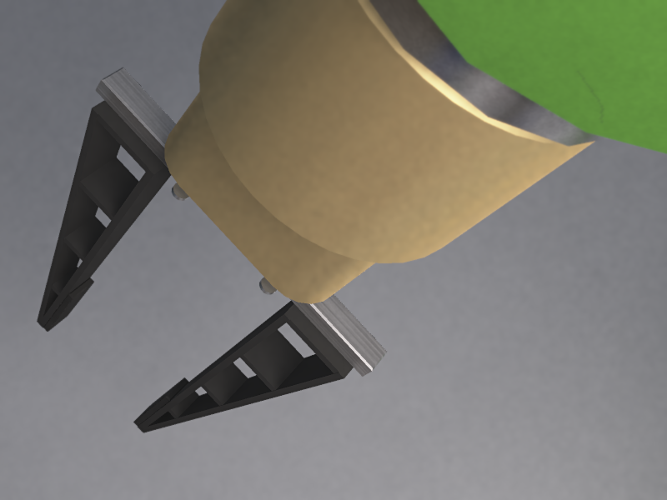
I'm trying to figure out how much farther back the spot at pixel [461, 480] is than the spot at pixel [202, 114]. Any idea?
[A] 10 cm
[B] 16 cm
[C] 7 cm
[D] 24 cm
D
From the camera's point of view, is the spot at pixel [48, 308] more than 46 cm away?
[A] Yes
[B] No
B
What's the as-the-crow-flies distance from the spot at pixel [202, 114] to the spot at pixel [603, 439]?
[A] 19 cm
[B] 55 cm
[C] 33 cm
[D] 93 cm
C
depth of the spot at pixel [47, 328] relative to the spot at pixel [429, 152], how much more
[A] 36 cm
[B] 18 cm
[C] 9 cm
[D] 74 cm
B
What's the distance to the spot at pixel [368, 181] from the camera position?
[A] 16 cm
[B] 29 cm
A
